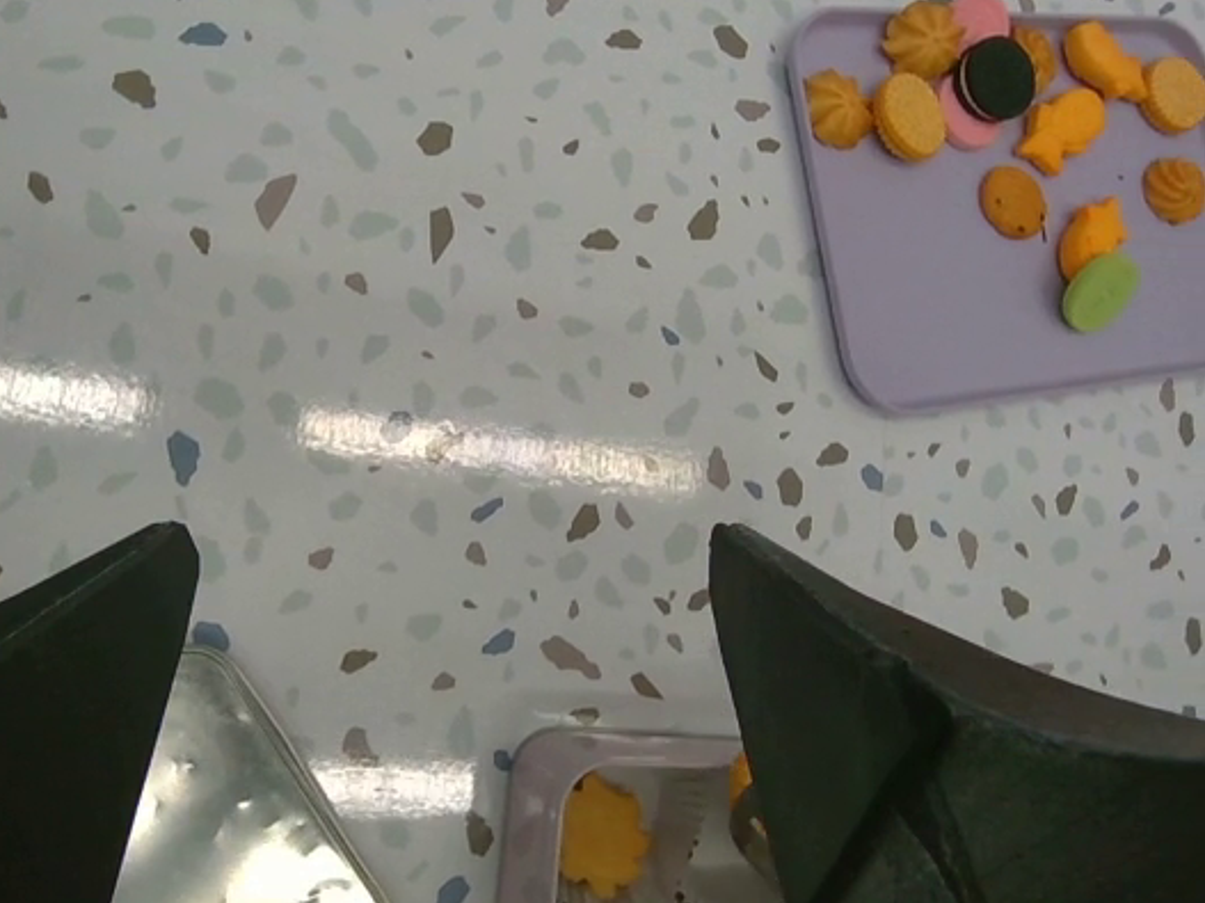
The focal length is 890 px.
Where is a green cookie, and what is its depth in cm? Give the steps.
Position in the image: (1100, 293)
Edge pixels: (1069, 324), (1132, 261)
Size in the image = sqrt((1132 - 1069)^2 + (324 - 261)^2) = 89 px
Real size: about 5.0 cm
Distance from the camera = focal length * real size / size in the image = 890 * 5.0 / 89 = 50.0 cm
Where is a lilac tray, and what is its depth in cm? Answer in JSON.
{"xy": [947, 307], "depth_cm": 48.0}
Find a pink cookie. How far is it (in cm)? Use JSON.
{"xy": [968, 133], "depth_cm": 49.2}
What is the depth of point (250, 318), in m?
0.377
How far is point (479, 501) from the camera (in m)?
0.394
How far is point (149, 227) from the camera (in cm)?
37.0
